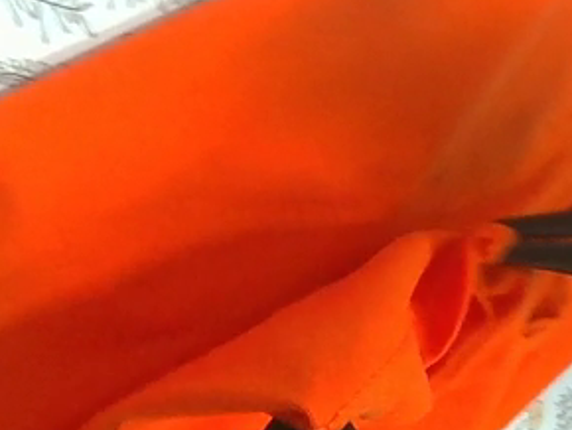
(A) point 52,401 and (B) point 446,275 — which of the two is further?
(B) point 446,275

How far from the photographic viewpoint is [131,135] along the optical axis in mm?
170

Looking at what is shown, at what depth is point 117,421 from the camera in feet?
0.538

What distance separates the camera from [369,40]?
0.208 m

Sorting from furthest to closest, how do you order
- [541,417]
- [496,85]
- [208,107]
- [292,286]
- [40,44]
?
[541,417], [496,85], [292,286], [208,107], [40,44]

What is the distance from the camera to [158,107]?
173 mm

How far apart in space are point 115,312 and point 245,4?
0.075 metres

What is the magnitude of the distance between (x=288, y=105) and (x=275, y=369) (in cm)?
7.3

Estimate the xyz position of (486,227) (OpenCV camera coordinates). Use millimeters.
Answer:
(57, 4, 221)

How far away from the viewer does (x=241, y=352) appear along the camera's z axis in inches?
6.80

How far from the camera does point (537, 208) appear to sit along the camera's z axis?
0.916 ft

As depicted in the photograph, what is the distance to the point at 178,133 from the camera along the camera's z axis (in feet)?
0.583

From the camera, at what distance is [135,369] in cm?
18.3

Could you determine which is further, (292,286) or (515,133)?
(515,133)

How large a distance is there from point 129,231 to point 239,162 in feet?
0.106

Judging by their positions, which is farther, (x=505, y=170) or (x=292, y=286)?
(x=505, y=170)

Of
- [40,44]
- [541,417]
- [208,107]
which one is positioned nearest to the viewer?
[40,44]

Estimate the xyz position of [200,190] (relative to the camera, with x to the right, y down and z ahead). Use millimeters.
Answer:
(-20, -5, 186)

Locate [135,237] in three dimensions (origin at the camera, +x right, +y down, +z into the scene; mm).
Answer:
(-34, 5, 177)

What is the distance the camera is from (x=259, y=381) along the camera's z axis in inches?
5.80

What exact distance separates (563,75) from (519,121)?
0.086 feet

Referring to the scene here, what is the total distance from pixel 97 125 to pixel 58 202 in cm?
1.8

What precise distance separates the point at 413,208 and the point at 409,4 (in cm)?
5.8
